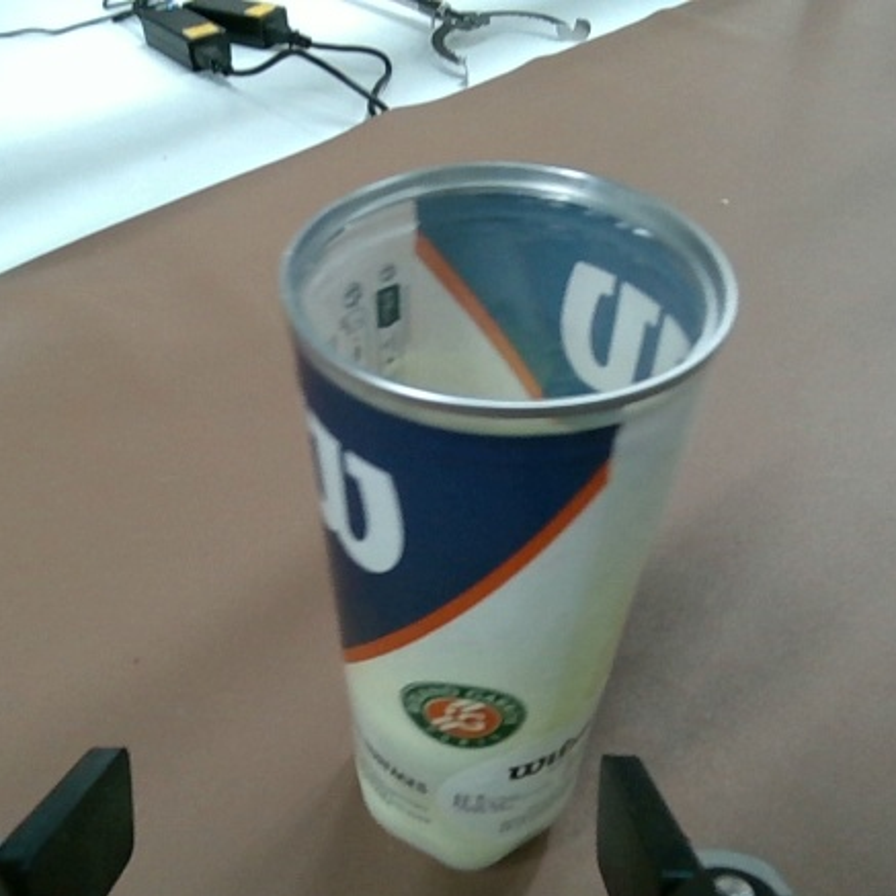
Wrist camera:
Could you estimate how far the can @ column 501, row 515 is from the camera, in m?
0.128 m.
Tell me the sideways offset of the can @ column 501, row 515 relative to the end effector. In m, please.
Right: 0.024 m.
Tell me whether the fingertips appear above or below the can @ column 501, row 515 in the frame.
Below.
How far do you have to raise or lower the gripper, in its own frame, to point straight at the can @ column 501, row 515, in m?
Up: 0.063 m.
